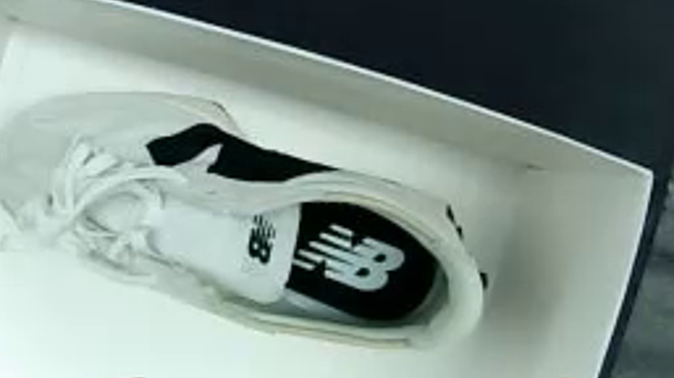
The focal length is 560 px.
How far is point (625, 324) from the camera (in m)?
0.36
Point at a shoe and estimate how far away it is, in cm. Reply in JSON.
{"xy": [140, 182], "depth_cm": 25.8}
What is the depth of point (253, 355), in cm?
34.2
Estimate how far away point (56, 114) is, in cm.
28.3
